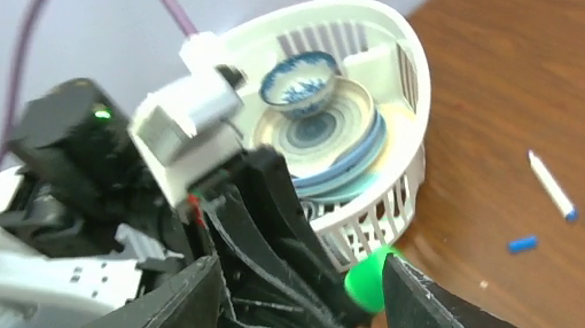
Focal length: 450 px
The forward distance from the fingertips along the gripper's pointing direction to the white dish rack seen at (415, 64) is 0.391 metres.
The lateral correction needed for the white dish rack is to the right.
The green cap lies roughly 0.088 metres from the fingertips.
